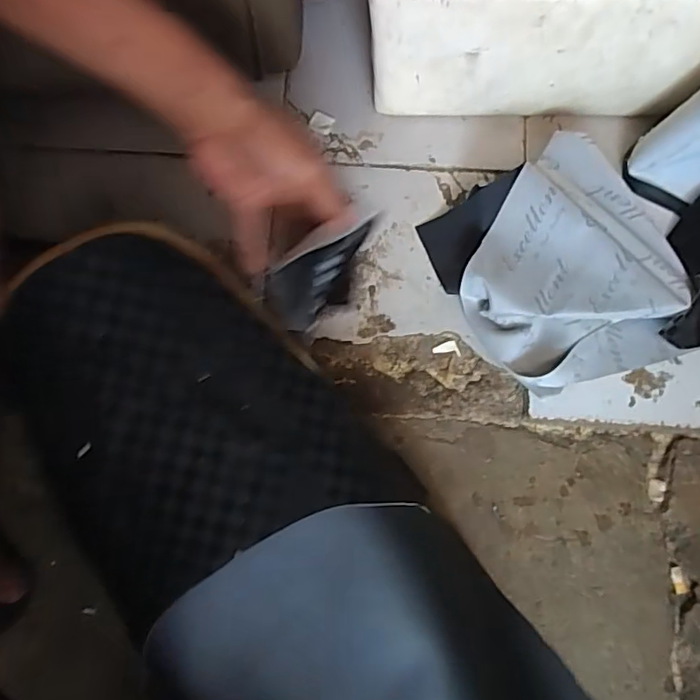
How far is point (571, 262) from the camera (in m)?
0.566
